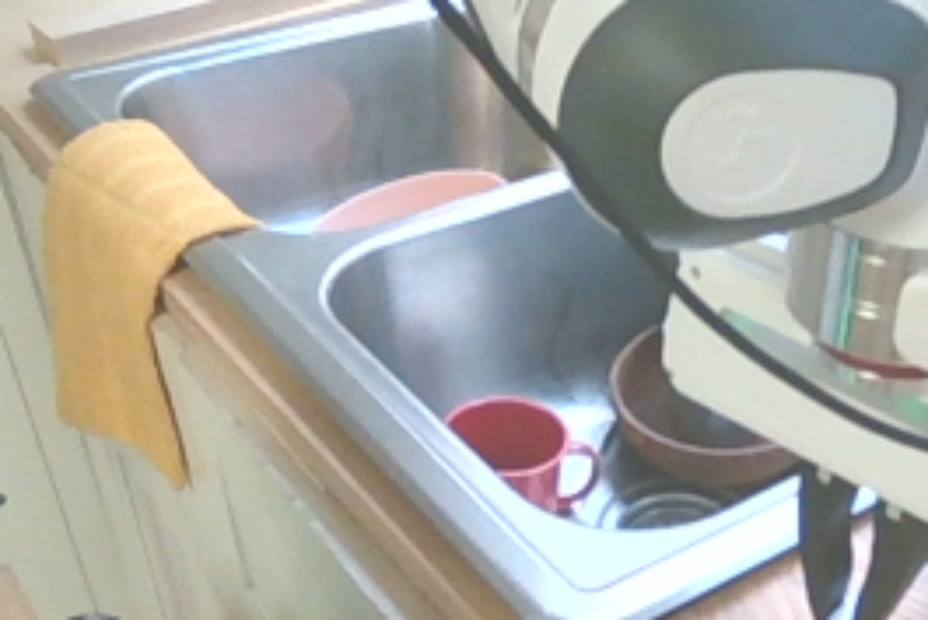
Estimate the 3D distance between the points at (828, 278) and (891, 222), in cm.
3.3
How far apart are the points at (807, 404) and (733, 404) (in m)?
0.039
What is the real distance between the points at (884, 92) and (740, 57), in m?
0.046
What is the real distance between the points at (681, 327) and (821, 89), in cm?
19.9
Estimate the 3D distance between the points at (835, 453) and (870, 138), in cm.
17.2
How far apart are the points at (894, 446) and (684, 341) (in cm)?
10.3
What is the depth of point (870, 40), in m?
0.379
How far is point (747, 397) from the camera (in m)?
0.559
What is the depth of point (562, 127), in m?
0.388
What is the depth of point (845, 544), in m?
0.577
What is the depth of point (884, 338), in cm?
46.6
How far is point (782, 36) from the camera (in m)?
0.370
